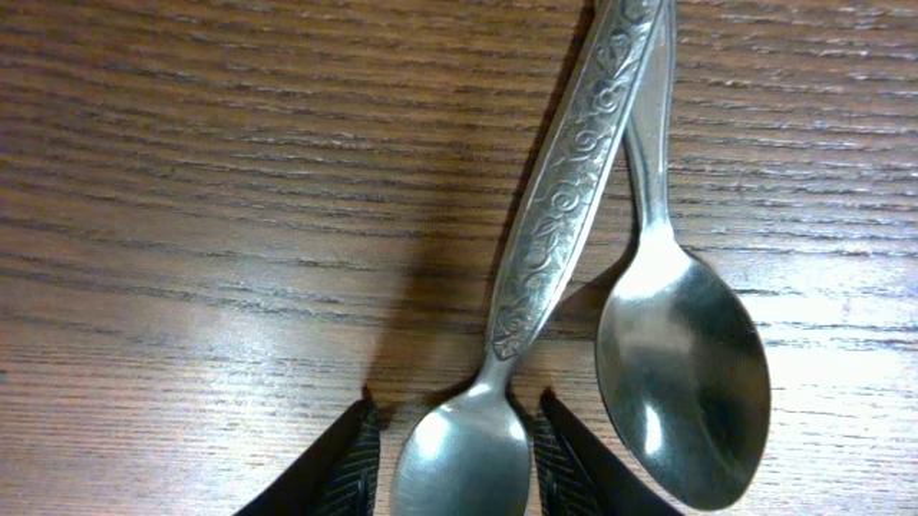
Query: What translation of the gripper, in its own frame, lands the fingertips on the spoon at (680, 353) (m)?
Result: 0.039 right, 0.023 up, 0.007 back
Query: to point at the metal utensil at (464, 463) how must the gripper move in left right and up down
(in m)
Result: 0.002 right, 0.008 down
